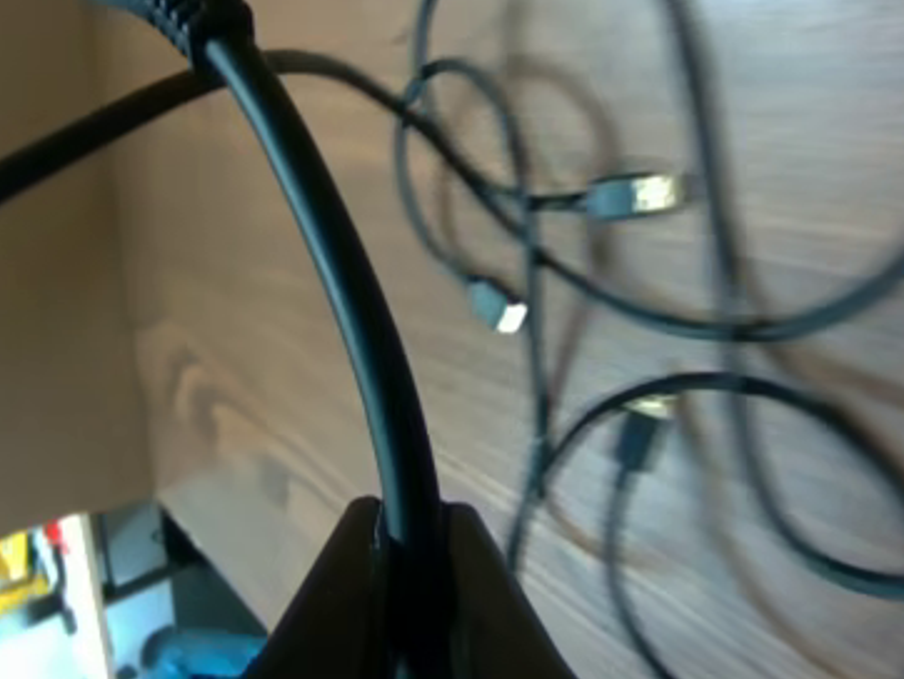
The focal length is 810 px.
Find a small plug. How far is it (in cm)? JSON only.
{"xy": [495, 305], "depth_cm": 34.1}
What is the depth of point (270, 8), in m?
0.460
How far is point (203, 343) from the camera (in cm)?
65.8
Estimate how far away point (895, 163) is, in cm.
20.8
